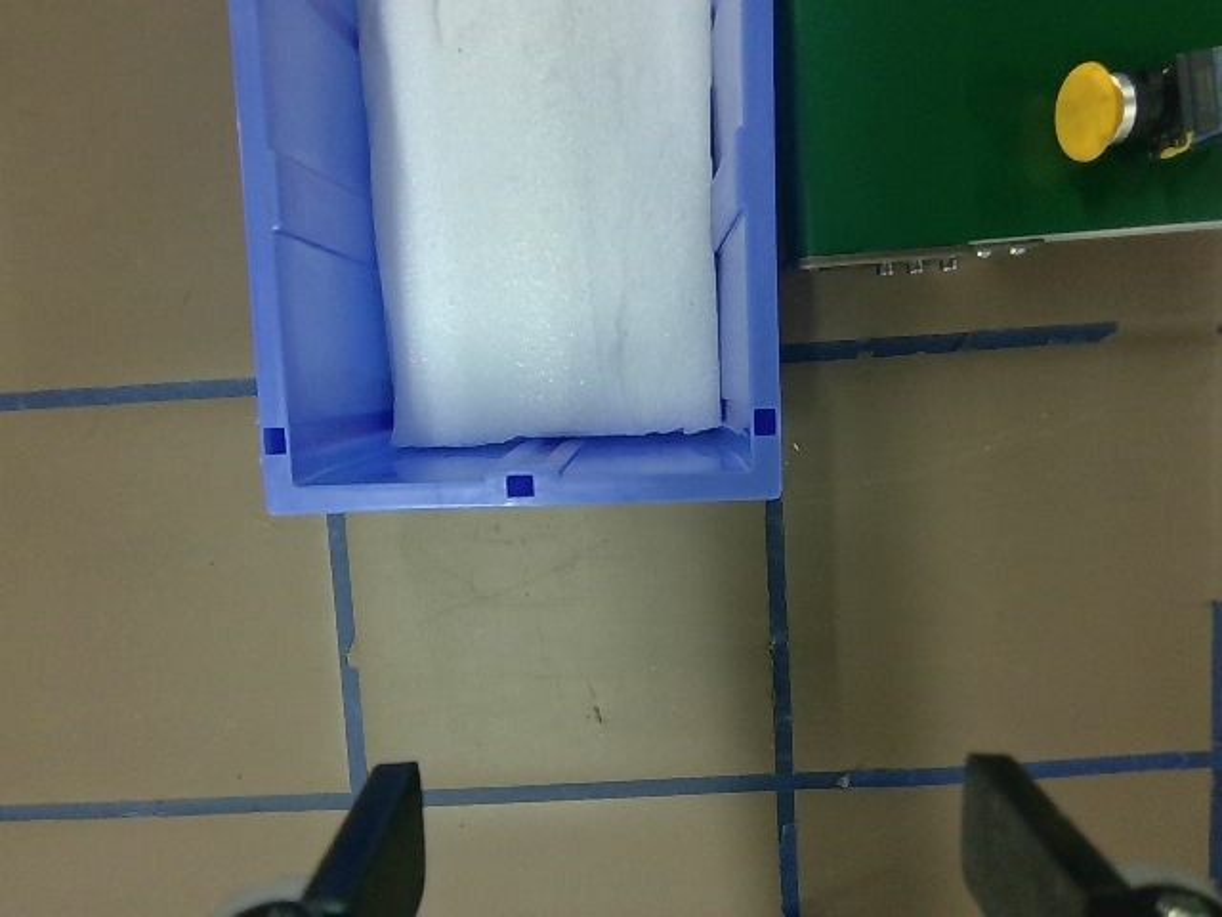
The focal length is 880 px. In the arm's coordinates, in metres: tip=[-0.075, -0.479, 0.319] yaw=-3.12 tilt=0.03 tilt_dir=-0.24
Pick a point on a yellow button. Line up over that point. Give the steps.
Yellow button: pixel (1089, 100)
Where the gripper would land: (659, 509)
Gap right in the image ≈ 0.180 m
Gap up in the image ≈ 0.186 m
Image right, in the arm's axes = (cos(yaw), sin(yaw)) = (cos(-3.12), sin(-3.12)) = (-1.000, -0.022)
Image up, in the arm's axes = (-sin(yaw), cos(yaw)) = (0.022, -1.000)
Move = gap right * image right + gap up * image up = 0.180 * (-1.000, -0.022) + 0.186 * (0.022, -1.000) = (-0.176, -0.190) m
Goal = tip + move = (-0.075, -0.479) + (-0.176, -0.190) = (-0.251, -0.669) m
Distance to move = sqrt((-0.176)^2 + (-0.190)^2) = 0.259 m
Lined up before the move (within 0.02 m)? 0.259 >= 0.02, so no
